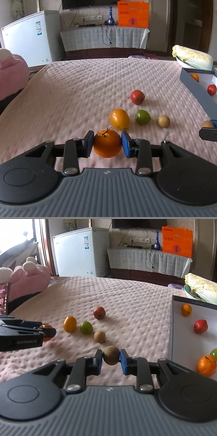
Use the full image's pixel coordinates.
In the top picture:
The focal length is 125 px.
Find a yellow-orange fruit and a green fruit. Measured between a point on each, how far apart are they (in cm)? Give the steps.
Yellow-orange fruit: at (119, 119), depth ~ 20.6 cm
Green fruit: at (142, 117), depth ~ 21.6 cm
Offset in the image plane ~ 4.2 cm
Depth offset = 21.6 - 20.6 = 1.0 cm
Total distance = sqrt(offset in the image plane**2 + depth offset**2) = sqrt(4.2**2 + 1.0**2) = 4.3 cm
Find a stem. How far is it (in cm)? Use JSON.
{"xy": [103, 134], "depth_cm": 14.7}
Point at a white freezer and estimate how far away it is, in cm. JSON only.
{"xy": [31, 35], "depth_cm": 126.0}
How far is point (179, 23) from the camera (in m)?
2.44
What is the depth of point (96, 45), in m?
1.62
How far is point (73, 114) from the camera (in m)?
0.25
